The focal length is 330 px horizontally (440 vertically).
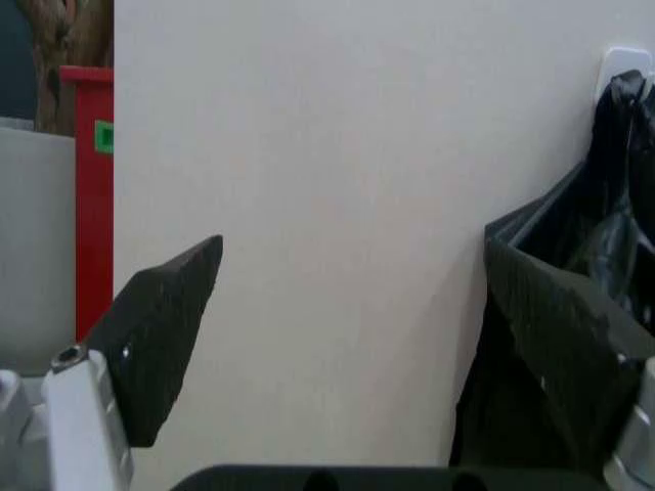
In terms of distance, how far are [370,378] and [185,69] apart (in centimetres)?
37.6

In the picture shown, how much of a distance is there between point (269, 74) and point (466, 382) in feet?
1.22

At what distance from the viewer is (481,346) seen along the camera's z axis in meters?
0.38

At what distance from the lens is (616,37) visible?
0.38 meters

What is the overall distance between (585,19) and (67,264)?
84.9 cm

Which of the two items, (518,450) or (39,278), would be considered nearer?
(518,450)

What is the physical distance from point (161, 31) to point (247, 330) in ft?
0.98

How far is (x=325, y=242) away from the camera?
42.2 centimetres

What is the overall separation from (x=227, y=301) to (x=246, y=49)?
0.24m

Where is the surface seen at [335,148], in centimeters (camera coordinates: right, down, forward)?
(1.2, -9.1, 40.8)

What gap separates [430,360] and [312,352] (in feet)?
0.50

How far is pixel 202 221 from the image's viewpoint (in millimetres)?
427

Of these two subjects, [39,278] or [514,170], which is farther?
[39,278]

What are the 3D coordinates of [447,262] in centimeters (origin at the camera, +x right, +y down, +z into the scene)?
(15.4, 1.4, 41.7)

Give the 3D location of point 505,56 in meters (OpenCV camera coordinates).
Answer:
(0.210, -0.168, 0.386)

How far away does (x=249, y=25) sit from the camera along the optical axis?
1.302 ft

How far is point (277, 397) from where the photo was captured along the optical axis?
448mm

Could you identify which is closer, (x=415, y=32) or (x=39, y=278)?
(x=415, y=32)

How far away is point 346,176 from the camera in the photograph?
16.21 inches

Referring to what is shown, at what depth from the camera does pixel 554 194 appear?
379 millimetres

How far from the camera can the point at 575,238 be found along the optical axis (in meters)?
0.38
